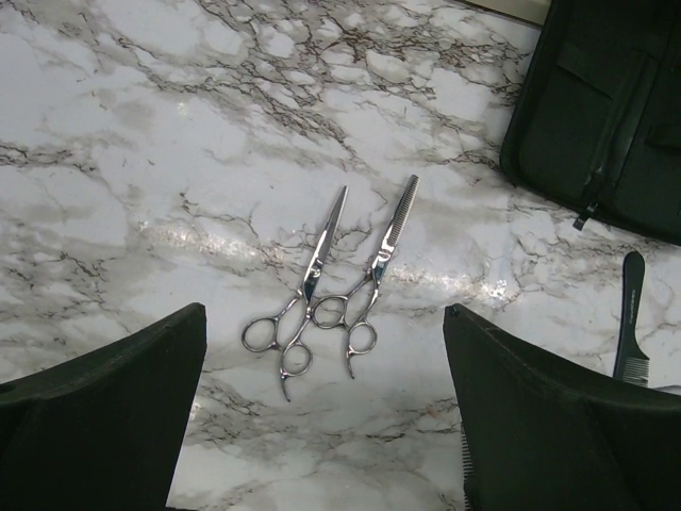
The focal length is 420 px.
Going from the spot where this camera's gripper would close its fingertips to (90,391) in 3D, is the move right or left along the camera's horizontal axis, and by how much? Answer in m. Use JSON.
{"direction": "left", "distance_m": 0.043}

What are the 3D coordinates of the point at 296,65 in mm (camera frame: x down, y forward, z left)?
(-159, 338, 38)

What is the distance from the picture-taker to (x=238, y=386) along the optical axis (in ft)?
1.003

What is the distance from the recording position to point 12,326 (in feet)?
0.932

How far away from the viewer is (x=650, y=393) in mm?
71

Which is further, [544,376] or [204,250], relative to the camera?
[204,250]

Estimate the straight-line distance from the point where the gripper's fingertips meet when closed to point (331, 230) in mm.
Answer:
184

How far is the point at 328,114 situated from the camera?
33.9 centimetres

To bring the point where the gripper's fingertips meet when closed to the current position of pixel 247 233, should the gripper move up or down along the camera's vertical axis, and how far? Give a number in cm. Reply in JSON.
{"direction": "up", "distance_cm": 3.9}

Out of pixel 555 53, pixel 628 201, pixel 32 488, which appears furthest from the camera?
pixel 628 201

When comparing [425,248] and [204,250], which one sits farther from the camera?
[425,248]

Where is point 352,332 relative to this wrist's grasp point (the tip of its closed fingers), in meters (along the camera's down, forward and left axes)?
(0.037, 0.174, -0.014)

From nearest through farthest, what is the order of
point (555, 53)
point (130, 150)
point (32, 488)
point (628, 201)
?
1. point (32, 488)
2. point (130, 150)
3. point (555, 53)
4. point (628, 201)

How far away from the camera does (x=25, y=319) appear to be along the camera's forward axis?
28.6 cm

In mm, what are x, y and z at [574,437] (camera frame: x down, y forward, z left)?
(28, 66, -37)

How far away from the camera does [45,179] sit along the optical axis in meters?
0.297

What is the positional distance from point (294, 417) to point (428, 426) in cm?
10.6

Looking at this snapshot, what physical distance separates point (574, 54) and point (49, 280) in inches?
17.29

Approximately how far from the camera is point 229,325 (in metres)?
0.309

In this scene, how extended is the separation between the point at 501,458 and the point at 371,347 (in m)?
0.227

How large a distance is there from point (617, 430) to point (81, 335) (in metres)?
0.325

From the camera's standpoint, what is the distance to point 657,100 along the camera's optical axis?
0.363 meters

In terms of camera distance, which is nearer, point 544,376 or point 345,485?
point 544,376

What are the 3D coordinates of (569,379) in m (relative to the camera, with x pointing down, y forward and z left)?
(0.023, 0.080, -0.044)

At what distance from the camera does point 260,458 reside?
30.3 cm

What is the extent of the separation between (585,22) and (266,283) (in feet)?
1.103

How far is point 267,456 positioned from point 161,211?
0.197 meters
